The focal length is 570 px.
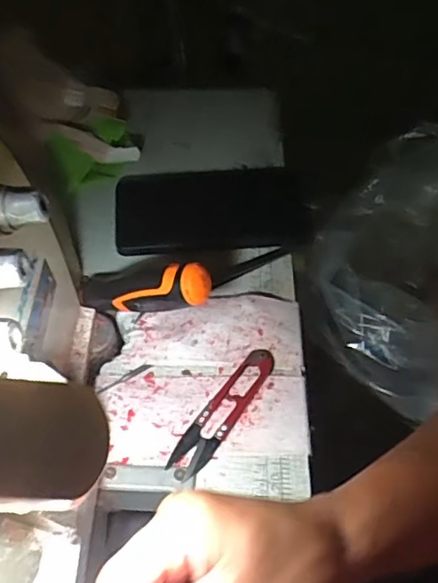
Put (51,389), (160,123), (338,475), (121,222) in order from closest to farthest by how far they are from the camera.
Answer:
(51,389) → (121,222) → (160,123) → (338,475)

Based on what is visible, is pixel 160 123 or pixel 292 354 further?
pixel 160 123

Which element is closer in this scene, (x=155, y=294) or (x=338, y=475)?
(x=155, y=294)

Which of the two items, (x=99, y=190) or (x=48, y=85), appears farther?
(x=99, y=190)

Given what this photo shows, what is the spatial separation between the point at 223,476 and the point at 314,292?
0.677ft

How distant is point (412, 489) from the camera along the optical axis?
0.268m

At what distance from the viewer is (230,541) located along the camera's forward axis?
0.221 meters

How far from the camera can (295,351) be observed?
0.418 meters

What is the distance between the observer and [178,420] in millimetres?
380

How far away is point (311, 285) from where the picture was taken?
1.673 feet

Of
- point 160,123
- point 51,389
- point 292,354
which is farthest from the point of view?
point 160,123

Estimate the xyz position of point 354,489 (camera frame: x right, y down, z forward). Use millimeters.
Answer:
(60, 89, 259)

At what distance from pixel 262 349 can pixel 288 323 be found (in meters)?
0.029

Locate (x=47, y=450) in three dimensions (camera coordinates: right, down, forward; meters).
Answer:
(-0.045, 0.042, 0.148)

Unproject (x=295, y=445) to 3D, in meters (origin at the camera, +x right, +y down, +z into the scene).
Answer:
(0.050, 0.101, 0.379)

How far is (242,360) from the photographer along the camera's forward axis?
0.413m

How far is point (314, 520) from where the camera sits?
0.784ft

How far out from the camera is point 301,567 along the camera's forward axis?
224 millimetres

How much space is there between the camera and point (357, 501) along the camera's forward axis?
0.253 meters

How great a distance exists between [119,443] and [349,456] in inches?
24.72

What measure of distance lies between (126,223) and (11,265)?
0.253 m

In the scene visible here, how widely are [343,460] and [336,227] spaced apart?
0.505 m

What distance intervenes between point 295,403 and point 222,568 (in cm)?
18.8
